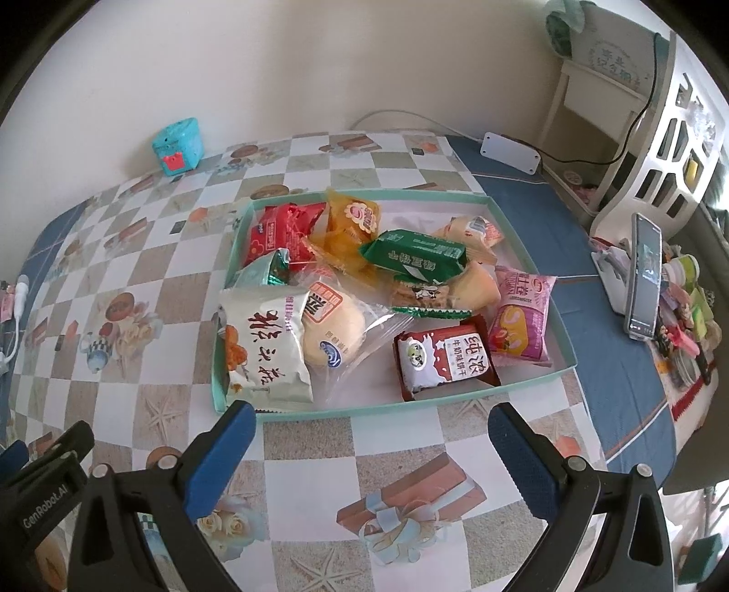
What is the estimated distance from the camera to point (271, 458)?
177 mm

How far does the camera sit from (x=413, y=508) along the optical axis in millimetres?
161

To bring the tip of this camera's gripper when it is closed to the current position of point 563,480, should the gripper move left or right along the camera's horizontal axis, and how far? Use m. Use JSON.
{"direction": "right", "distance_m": 0.053}

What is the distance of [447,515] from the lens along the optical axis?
156 mm

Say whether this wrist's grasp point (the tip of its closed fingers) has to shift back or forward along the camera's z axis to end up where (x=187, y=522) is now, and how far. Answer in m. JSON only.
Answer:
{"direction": "back", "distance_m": 0.087}

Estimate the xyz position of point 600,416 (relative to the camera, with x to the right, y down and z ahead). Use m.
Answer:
(0.233, 0.097, 0.200)

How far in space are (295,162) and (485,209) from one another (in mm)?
293

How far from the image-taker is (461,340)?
0.198 m

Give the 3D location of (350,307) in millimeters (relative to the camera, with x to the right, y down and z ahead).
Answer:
(-13, -9, 186)

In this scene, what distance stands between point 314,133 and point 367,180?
19.7cm

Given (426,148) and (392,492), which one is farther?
(426,148)

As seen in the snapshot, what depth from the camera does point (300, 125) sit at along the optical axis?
16.86 inches

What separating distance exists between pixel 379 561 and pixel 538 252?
1.211ft

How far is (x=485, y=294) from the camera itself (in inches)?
8.61

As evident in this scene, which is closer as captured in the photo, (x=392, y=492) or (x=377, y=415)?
(x=392, y=492)

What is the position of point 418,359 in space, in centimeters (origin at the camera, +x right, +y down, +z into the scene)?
(3.4, 2.7, 19.1)

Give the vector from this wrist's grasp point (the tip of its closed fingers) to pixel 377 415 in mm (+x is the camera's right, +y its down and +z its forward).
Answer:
(5, 33, 72)

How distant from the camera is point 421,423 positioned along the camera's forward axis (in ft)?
0.653

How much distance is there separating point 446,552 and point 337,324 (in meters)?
0.180

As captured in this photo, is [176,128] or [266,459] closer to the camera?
[266,459]

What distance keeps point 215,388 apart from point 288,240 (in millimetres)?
140

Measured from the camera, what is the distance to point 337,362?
0.175 m

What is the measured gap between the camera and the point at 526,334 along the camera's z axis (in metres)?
0.196

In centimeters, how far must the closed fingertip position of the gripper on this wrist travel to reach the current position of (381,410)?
6.3

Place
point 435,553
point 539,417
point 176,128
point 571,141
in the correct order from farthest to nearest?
point 571,141 > point 176,128 > point 539,417 > point 435,553

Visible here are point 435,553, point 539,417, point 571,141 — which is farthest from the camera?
point 571,141

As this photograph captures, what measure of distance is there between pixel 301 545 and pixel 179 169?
57.2 cm
